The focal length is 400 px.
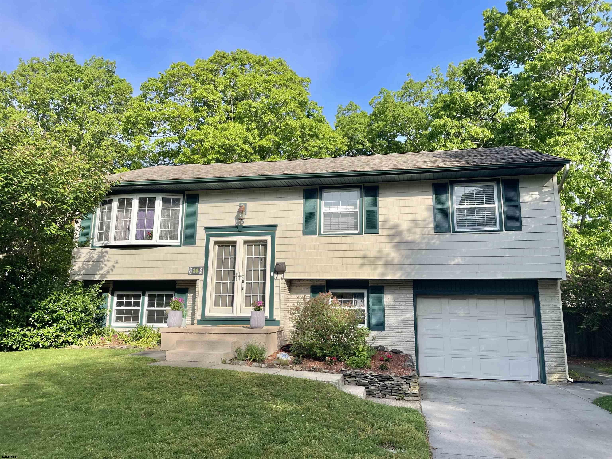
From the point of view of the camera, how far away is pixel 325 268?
10.2m

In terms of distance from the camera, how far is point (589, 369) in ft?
36.1

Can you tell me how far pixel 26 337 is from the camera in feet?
31.7

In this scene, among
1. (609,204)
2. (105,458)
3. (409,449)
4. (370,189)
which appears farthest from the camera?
(609,204)

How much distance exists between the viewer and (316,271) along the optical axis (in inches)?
405

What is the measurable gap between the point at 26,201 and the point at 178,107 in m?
12.9

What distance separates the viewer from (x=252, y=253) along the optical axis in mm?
10836

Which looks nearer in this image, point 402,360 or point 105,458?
point 105,458

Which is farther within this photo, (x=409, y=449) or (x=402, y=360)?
(x=402, y=360)

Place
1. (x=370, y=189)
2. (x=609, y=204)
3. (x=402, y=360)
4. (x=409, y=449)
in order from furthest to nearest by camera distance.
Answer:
(x=609, y=204), (x=370, y=189), (x=402, y=360), (x=409, y=449)

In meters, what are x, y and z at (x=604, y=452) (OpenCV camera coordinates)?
(3.63, 2.72, 4.86)

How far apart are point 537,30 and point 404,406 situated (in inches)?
662

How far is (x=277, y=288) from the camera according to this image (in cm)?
1023

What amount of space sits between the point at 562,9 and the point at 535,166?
11.7 meters

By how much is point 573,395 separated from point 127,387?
8355 mm

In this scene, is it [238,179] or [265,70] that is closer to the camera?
[238,179]

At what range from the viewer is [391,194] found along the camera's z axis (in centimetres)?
1034

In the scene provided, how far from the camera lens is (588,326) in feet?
42.2

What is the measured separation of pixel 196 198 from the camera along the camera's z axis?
11336 millimetres

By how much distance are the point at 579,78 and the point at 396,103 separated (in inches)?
397

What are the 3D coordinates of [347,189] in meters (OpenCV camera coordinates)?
(1.11, -1.07, 10.65)

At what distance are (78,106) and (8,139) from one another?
17089 mm

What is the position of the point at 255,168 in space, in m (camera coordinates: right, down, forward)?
(-1.58, -1.92, 12.52)
